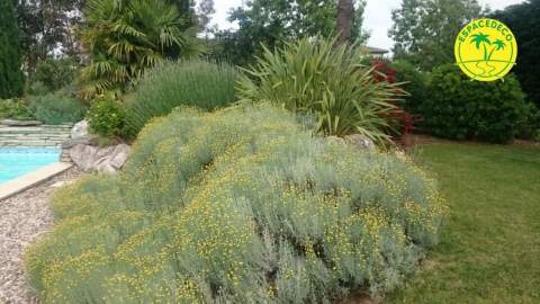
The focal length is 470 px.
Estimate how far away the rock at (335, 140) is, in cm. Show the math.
Edges: (326, 139), (344, 141)
True span ≈ 17.6 cm
Span in the image = sqrt((344 - 326)^2 + (141 - 139)^2) = 18 px
Depth = focal length * true span / span in the image = 470 * 17.6 / 18 = 459.6 cm
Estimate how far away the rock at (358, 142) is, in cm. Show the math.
Edges: (344, 136), (375, 147)
True span ≈ 37.5 cm
Span in the image = sqrt((375 - 344)^2 + (147 - 136)^2) = 33 px
Depth = focal length * true span / span in the image = 470 * 37.5 / 33 = 534.1 cm
